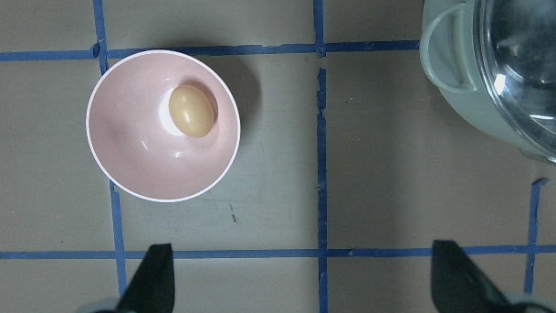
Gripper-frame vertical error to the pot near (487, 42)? The gripper should go 3.3 inches up.
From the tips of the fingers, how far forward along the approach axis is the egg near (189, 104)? I'd say 11.2 inches.
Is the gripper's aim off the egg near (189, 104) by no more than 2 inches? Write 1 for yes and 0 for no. 0
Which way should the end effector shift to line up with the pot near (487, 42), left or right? Easy: right.
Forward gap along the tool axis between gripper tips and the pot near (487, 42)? The pot near (487, 42): 6.8 inches.
